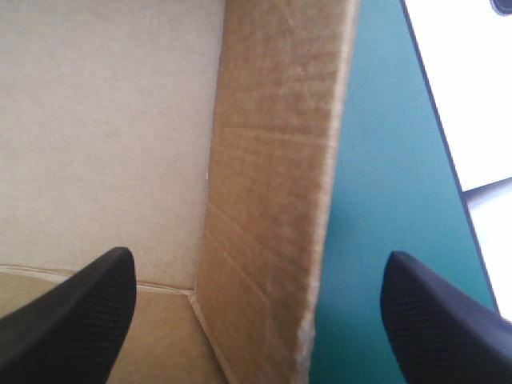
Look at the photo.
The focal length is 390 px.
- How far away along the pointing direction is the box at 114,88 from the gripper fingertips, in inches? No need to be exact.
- 4 in
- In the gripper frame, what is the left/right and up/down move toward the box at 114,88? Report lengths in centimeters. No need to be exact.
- left: 7 cm / up: 4 cm
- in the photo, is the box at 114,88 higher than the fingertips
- yes
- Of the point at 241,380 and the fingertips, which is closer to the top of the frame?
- the fingertips
